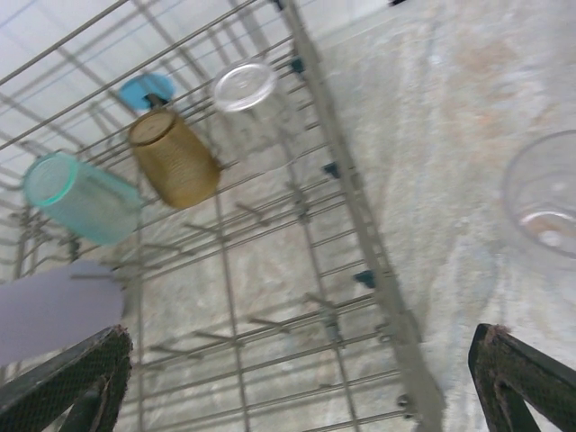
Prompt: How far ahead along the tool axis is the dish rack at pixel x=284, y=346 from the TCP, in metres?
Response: 0.171 metres from the fingertips.

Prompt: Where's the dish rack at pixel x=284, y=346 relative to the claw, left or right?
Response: Left for the dish rack at pixel x=284, y=346.

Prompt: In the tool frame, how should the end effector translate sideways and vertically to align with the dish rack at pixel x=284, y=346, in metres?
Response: Move the gripper 0.010 metres left and 0.178 metres down.

